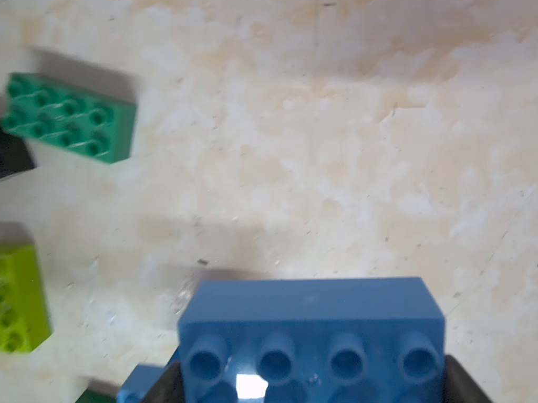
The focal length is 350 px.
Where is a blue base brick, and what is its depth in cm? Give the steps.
Location: (342, 341)
Edges: (182, 365), (443, 361)
Size in pixels = sqrt((443 - 182)^2 + (365 - 361)^2) = 261 px
True size: about 5.9 cm
Depth = focal length * true size / size in pixels = 350 * 5.9 / 261 = 7.9 cm
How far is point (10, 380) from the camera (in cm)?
25.8
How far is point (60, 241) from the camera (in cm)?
23.1
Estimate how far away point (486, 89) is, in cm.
19.0
